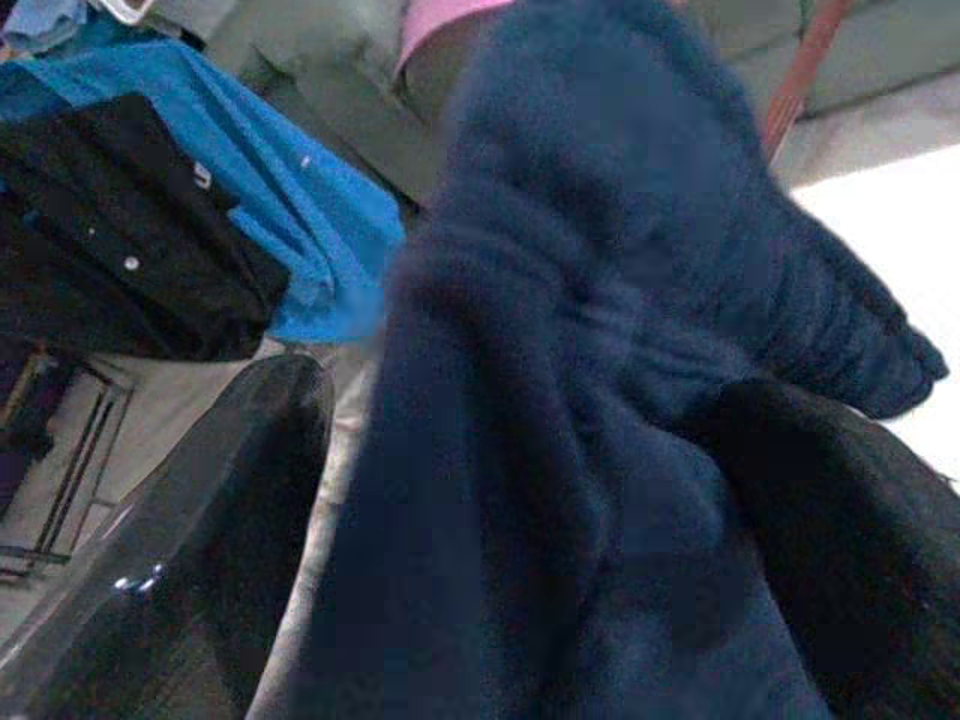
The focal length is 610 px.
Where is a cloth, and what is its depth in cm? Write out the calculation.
Location: (128, 261)
Edges: (144, 99), (144, 354)
Size in pixels = 354 - 99 = 255 px
Real size: about 32.4 cm
Distance from the camera = focal length * real size / size in pixels = 610 * 32.4 / 255 = 77.5 cm
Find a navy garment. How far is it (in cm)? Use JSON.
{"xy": [545, 555], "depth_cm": 7.5}
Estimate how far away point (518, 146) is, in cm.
7.5
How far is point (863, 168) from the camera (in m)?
0.938
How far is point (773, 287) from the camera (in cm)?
10.5
